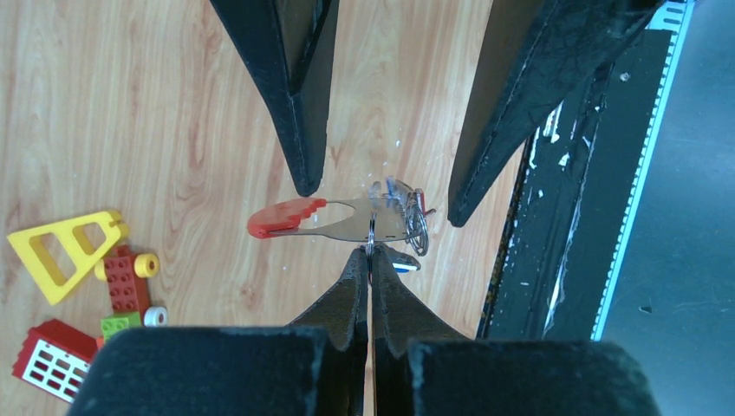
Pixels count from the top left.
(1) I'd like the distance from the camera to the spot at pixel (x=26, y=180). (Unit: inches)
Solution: 17.3 inches
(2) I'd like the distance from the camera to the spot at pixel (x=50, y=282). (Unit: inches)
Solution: 17.3 inches
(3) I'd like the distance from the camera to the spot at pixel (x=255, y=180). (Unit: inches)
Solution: 16.9 inches
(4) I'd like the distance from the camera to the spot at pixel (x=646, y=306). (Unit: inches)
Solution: 16.8 inches
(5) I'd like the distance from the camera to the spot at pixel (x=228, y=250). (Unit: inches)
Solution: 17.4 inches
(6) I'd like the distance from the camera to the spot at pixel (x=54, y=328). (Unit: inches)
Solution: 17.6 inches
